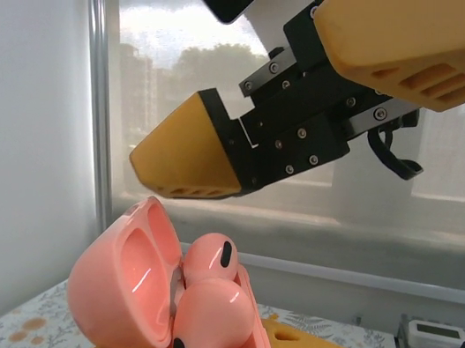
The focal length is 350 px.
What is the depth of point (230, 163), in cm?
19.0
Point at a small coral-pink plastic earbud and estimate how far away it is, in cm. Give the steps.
Position in the image: (213, 322)
Edges: (174, 321), (252, 329)
Span in pixels = sqrt((252 - 174)**2 + (329 - 321)**2) = 78 px
Physical span ~ 1.4 cm
Distance from the camera = focal length * physical span / span in pixels = 350 * 1.4 / 78 = 6.3 cm
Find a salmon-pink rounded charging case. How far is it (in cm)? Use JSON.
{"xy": [119, 291], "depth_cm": 5.4}
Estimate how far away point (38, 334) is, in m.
0.62
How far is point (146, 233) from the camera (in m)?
0.07
